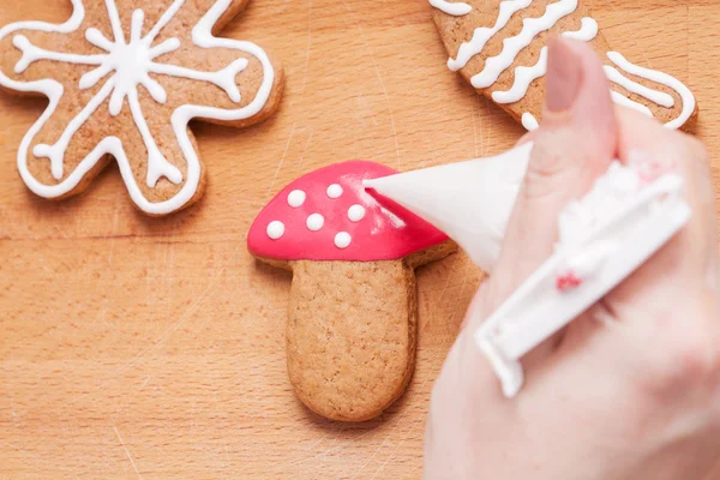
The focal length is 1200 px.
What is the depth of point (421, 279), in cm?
39.8
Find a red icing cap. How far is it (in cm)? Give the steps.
Position in the image: (339, 219)
Edges: (255, 221), (447, 238)
Size in pixels = √((447 - 255)² + (238 - 221)²) = 193 px
True size ≈ 6.2 cm
Distance from the camera = focal length × true size / size in pixels = 1200 × 6.2 / 193 = 38.5 cm
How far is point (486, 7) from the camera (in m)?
0.393
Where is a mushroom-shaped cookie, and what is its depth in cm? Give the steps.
Position in the image: (348, 286)
Edges: (336, 166), (360, 420)
Size in pixels = √((360 - 336)² + (420 - 166)²) = 255 px
True size ≈ 8.2 cm
Distance from the camera = focal length × true size / size in pixels = 1200 × 8.2 / 255 = 38.6 cm
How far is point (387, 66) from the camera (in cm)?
41.0
